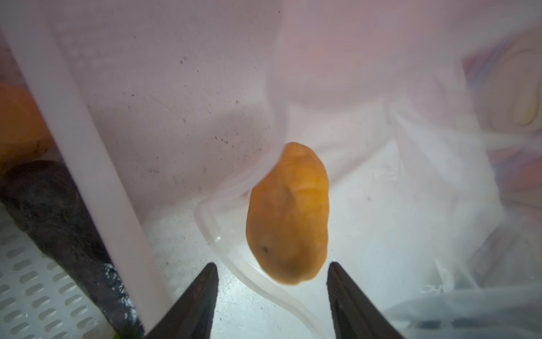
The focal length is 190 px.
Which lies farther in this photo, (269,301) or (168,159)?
(269,301)

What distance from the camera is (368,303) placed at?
0.068 m

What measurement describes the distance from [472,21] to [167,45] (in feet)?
1.826

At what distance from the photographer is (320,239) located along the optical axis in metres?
0.113

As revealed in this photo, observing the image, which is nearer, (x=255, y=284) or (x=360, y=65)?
(x=255, y=284)

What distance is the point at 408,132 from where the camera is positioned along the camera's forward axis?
0.299 m

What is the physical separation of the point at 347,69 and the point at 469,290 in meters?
0.405

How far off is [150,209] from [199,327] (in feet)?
0.408

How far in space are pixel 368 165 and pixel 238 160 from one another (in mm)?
182

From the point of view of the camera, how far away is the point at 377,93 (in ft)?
0.918

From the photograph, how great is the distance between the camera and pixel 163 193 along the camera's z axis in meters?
0.175

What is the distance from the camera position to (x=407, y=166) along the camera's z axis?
11.53 inches

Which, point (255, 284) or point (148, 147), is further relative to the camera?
point (255, 284)

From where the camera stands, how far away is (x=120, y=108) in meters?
0.167

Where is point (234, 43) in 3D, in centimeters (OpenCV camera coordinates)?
(-4.2, -12.7, 20.8)

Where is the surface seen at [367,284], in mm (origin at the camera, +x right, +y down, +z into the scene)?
(126, 146, 251)

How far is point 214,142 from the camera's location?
19.4 cm
